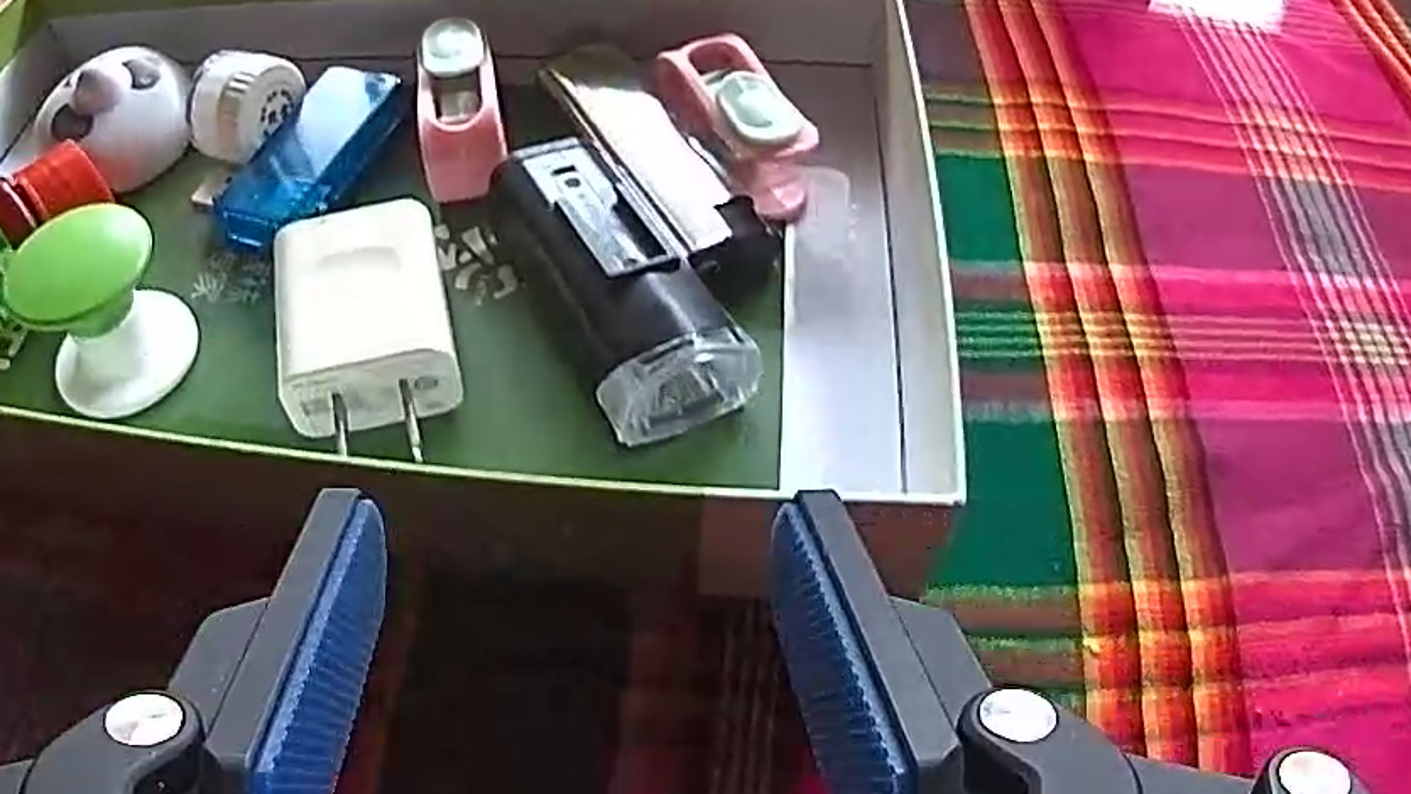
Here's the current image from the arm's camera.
After a horizontal flip of the picture, which one should I tell a viewer is the rightmost, the black torch or the green knob? Answer: the green knob
After a left-right flip of the image, is the black torch to the right or left of the green knob? Answer: left
